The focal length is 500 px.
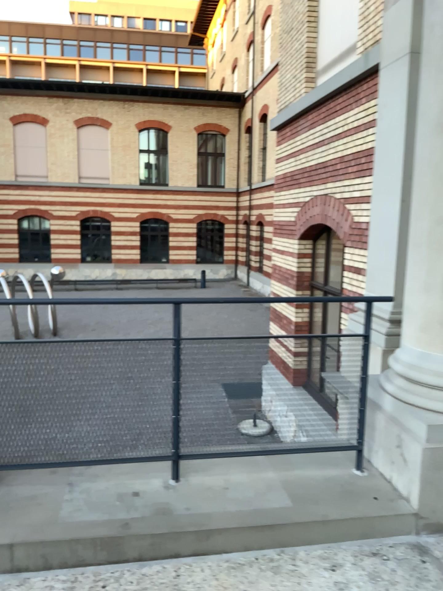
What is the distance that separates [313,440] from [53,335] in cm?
156

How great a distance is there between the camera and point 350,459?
2943mm

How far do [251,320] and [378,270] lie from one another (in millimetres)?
2341

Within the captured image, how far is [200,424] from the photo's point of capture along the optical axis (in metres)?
2.73

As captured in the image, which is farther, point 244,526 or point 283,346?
point 283,346

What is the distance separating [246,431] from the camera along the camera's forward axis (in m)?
2.76

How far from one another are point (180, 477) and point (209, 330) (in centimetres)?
84

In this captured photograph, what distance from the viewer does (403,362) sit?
9.00 feet

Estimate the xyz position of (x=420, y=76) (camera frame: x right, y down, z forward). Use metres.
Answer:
(1.06, -1.13, 2.64)

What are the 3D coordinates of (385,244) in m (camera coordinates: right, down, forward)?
(1.50, -0.40, 4.52)

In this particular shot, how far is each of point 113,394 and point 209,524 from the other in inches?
31.5

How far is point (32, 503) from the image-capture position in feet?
8.04

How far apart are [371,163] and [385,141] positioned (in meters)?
0.29

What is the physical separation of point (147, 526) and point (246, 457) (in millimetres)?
809

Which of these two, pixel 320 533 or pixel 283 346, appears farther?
pixel 283 346

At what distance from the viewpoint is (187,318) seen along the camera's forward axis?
263 centimetres

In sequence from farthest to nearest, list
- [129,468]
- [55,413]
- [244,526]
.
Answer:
[129,468]
[55,413]
[244,526]

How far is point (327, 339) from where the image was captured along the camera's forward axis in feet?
9.07

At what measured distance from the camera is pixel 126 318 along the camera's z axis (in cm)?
258

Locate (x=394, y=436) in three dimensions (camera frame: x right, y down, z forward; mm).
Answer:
(976, 826, 2785)

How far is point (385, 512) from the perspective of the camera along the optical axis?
2.48 meters

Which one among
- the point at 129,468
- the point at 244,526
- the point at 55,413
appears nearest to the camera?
the point at 244,526
